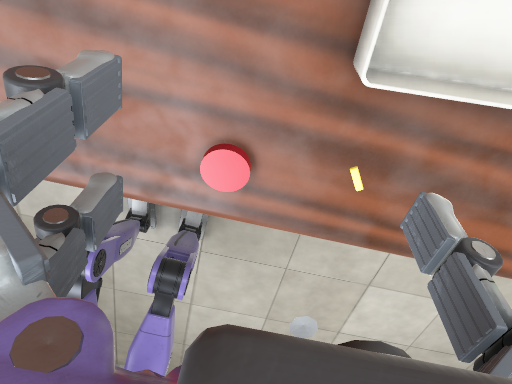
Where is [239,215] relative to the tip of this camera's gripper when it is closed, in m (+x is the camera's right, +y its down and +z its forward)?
(-0.022, 0.029, 0.179)

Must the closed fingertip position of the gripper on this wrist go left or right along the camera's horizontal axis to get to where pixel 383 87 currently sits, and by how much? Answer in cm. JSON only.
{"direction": "right", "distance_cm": 7.3}

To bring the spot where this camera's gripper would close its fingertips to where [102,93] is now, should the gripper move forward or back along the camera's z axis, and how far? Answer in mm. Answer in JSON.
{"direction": "back", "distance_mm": 36}

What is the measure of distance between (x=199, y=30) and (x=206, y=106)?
54mm

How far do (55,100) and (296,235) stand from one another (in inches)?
50.35

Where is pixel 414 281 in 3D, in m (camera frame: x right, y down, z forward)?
(0.651, 0.368, 1.444)

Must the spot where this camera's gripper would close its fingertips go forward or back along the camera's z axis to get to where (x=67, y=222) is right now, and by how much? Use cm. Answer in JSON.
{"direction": "back", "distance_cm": 2.5}

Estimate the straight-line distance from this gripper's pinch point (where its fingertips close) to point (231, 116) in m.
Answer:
0.134

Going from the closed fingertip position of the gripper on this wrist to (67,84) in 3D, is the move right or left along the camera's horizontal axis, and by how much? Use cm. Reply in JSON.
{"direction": "left", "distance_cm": 6.3}

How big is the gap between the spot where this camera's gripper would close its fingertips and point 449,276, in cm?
7.8

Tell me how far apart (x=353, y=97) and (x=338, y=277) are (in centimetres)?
130.5

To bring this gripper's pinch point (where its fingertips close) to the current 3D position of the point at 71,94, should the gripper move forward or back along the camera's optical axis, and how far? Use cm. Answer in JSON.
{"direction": "back", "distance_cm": 4.8}

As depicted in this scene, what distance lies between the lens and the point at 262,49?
0.243 metres

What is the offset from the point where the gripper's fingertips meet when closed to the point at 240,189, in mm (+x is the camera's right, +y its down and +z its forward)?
(-20, 5, 161)

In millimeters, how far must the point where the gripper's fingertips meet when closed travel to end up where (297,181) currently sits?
155

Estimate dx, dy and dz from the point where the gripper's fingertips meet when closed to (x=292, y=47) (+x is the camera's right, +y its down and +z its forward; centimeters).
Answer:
(1.9, -9.2, 8.7)

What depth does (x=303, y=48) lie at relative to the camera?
0.791 ft

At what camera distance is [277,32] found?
9.30 inches

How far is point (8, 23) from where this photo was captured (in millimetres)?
245

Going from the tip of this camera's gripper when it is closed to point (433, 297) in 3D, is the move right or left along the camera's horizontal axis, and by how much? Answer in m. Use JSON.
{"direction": "right", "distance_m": 0.058}
